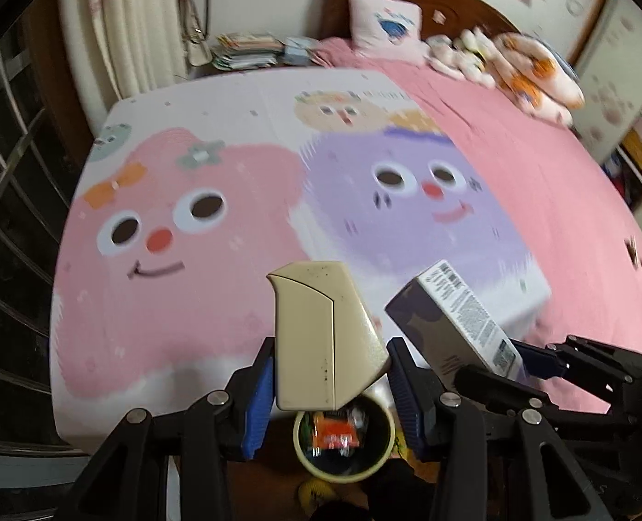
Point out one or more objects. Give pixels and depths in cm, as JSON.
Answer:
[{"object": "cream-coloured box", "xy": [320, 336], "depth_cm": 10.3}, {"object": "round cream trash bin", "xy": [345, 446], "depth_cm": 60.5}, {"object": "cartoon-face blanket", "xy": [285, 202], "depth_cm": 33.1}]

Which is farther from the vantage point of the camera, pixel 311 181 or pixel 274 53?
pixel 274 53

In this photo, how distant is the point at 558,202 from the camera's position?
695 mm

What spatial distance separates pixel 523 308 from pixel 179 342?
40.5 cm

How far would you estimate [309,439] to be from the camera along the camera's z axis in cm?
60.3

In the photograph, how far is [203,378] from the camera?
0.222 metres

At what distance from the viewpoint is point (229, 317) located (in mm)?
254

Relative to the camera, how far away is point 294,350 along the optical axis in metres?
0.100

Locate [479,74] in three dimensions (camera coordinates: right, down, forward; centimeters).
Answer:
(83.2, -101.3, 110.0)

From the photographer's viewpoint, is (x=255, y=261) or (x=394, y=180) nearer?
(x=255, y=261)

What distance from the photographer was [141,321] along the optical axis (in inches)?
9.35

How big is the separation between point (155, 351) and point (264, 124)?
0.361m

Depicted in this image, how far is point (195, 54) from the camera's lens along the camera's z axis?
2.431 ft

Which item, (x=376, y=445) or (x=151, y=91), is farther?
(x=376, y=445)

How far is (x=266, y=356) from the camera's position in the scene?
9.9cm

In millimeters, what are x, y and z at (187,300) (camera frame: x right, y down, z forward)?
(-132, 38, 257)

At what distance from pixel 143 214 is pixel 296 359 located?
1.010ft
